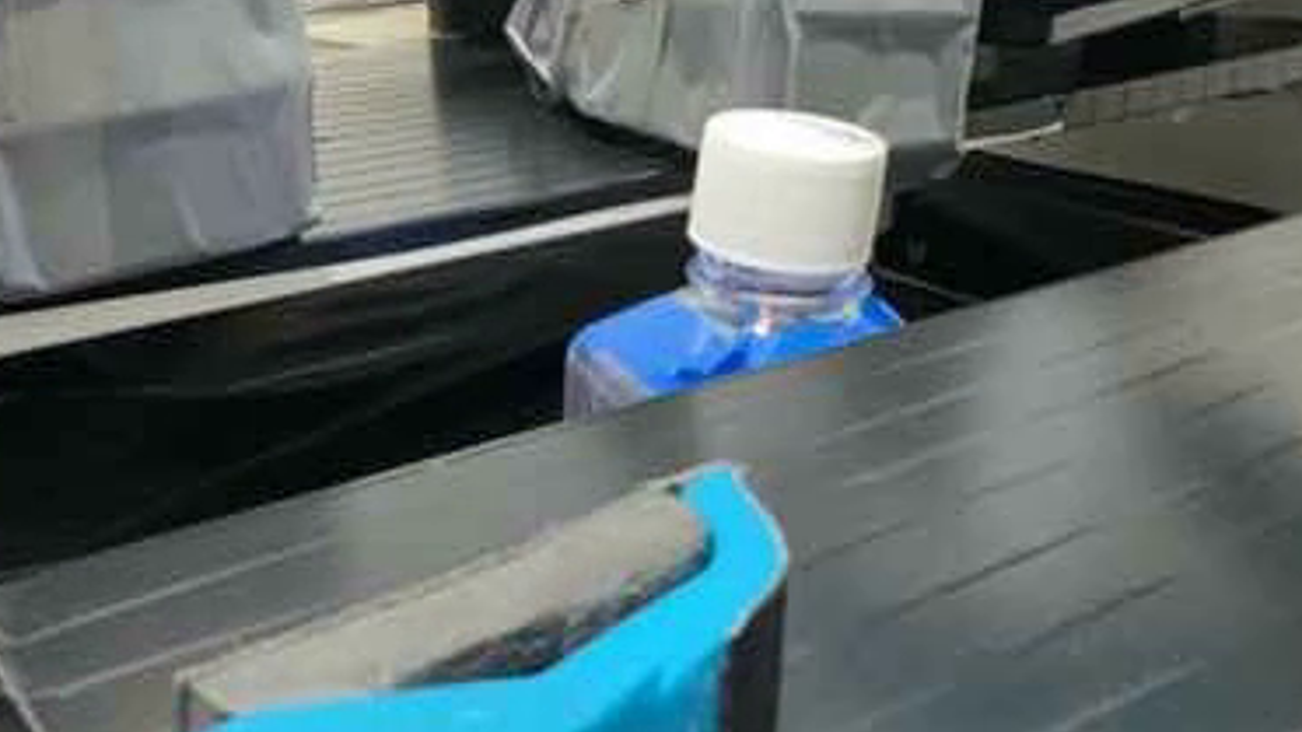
- How far should the jaws open to grab the white cap at (785, 204)?
a) 3.9 centimetres
b) 6.8 centimetres
c) 11.8 centimetres
d) 2.2 centimetres
- a)
- Give me the depth of the white cap at (785, 204).
a) 31.2 centimetres
b) 74.6 centimetres
c) 48.3 centimetres
- a)
